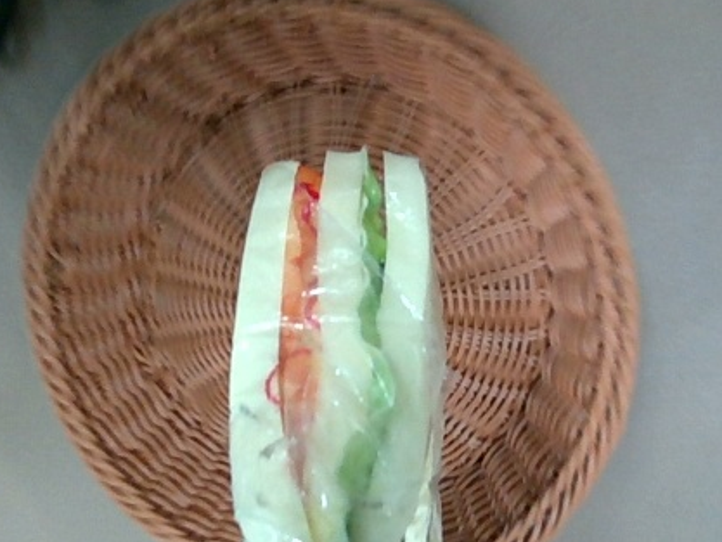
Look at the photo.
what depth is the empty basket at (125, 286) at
35 centimeters
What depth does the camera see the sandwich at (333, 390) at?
13 centimeters
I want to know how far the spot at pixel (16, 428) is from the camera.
42 centimeters
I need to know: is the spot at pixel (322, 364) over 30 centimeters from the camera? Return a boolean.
false
